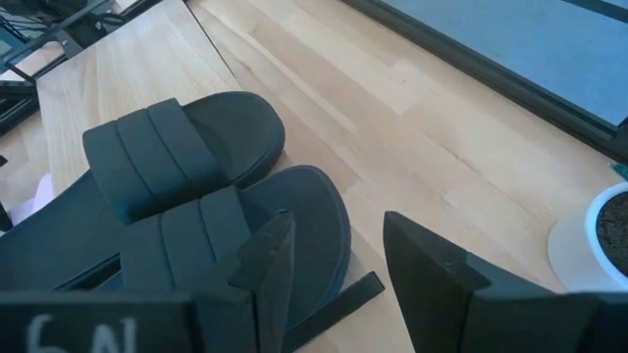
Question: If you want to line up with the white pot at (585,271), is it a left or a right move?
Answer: right

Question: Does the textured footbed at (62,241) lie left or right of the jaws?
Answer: left

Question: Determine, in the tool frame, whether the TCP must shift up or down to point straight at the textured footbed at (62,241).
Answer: down

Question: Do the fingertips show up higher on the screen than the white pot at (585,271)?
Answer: yes

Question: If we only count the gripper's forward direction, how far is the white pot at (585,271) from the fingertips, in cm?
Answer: 11.6 cm

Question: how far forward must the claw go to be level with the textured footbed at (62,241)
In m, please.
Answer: 0.106 m

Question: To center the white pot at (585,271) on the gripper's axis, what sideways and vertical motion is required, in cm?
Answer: 20.8 cm to the right, then 10.5 cm down

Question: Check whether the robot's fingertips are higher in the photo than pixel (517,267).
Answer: yes

